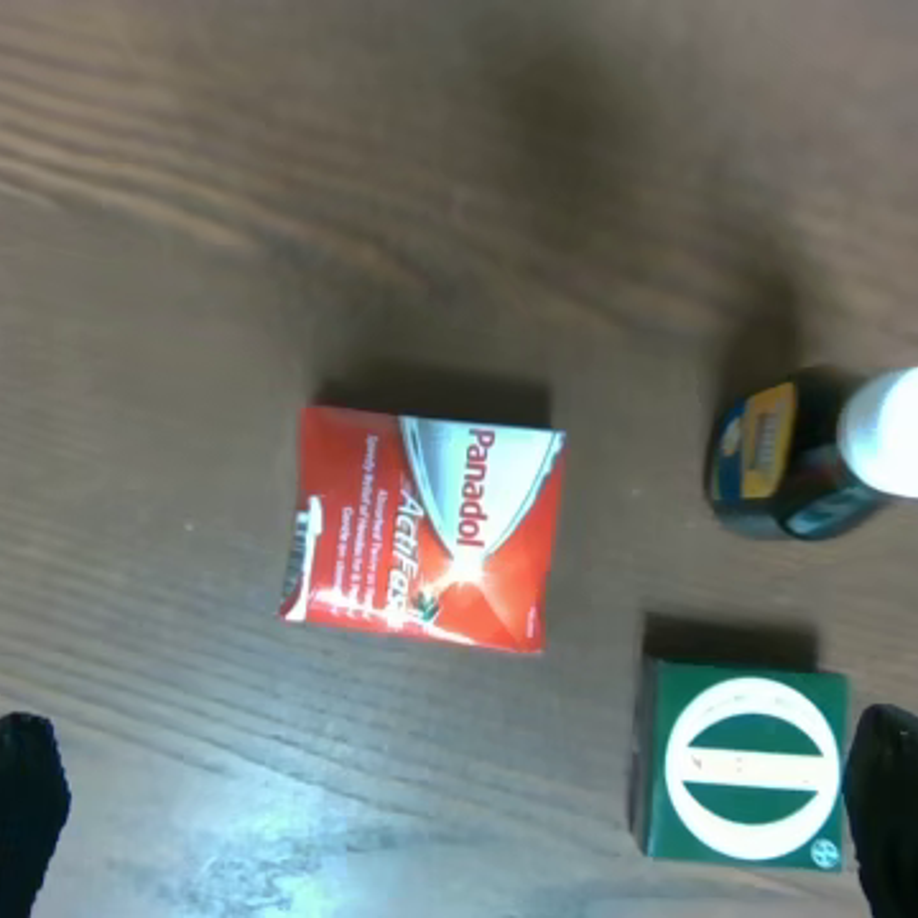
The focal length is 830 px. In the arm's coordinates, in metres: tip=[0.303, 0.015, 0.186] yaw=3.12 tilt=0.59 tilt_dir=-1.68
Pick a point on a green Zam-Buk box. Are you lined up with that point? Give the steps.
Green Zam-Buk box: at (743, 728)
Going straight down, the gripper lands at: (399, 639)
Gap right in the picture ≈ 0.112 m
Gap up in the picture ≈ -0.028 m
Picture right, in the arm's axes = (cos(yaw), sin(yaw)) = (cos(3.12), sin(3.12)) = (-1.000, 0.022)
Picture up, in the arm's axes = (-sin(yaw), cos(yaw)) = (-0.022, -1.000)
Move = gap right · picture right + gap up · picture up = 0.112 · (-1.000, 0.022) + (-0.028) · (-0.022, -1.000) = (-0.111, 0.030) m
Goal = tip + move = (0.303, 0.015) + (-0.111, 0.030) = (0.192, 0.045) m
Distance to move = √((-0.111)² + 0.030²) = 0.115 m
Lined up (within 0.02 m)? 0.115 ≥ 0.02, so no
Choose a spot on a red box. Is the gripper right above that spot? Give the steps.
Red box: at (419, 559)
Going straight down, the gripper lands at: (399, 639)
Gap right in the picture ≈ 0.006 m
Gap up in the picture ≈ 0.025 m
Picture right, in the arm's axes = (cos(yaw), sin(yaw)) = (cos(3.12), sin(3.12)) = (-1.000, 0.022)
Picture up, in the arm's axes = (-sin(yaw), cos(yaw)) = (-0.022, -1.000)
Move = gap right · picture right + gap up · picture up = 0.006 · (-1.000, 0.022) + 0.025 · (-0.022, -1.000) = (-0.007, -0.025) m
Goal = tip + move = (0.303, 0.015) + (-0.007, -0.025) = (0.296, -0.010) m
Distance to move = √((-0.007)² + (-0.025)²) = 0.026 m
Lined up (within 0.02 m)? 0.026 ≥ 0.02, so no
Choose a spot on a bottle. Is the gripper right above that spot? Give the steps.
Bottle: at (832, 444)
Going straight down, the gripper lands at: (399, 639)
Gap right in the picture ≈ 0.111 m
Gap up in the picture ≈ 0.054 m
Picture right, in the arm's axes = (cos(yaw), sin(yaw)) = (cos(3.12), sin(3.12)) = (-1.000, 0.022)
Picture up, in the arm's axes = (-sin(yaw), cos(yaw)) = (-0.022, -1.000)
Move = gap right · picture right + gap up · picture up = 0.111 · (-1.000, 0.022) + 0.054 · (-0.022, -1.000) = (-0.112, -0.052) m
Goal = tip + move = (0.303, 0.015) + (-0.112, -0.052) = (0.191, -0.037) m
Distance to move = √((-0.112)² + (-0.052)²) = 0.123 m
Lined up (within 0.02 m)? 0.123 ≥ 0.02, so no
